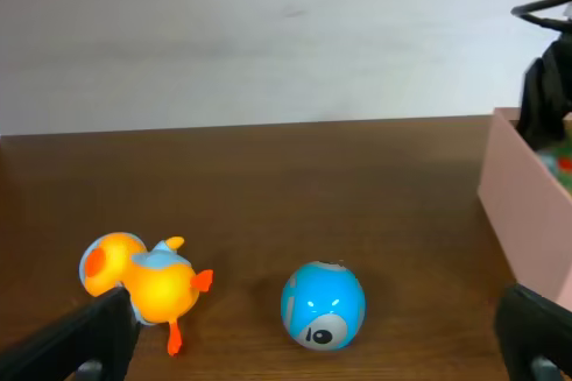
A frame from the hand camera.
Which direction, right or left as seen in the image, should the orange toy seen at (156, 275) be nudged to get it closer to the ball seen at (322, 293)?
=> Right.
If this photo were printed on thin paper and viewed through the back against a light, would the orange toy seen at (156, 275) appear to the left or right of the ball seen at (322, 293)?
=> Right.
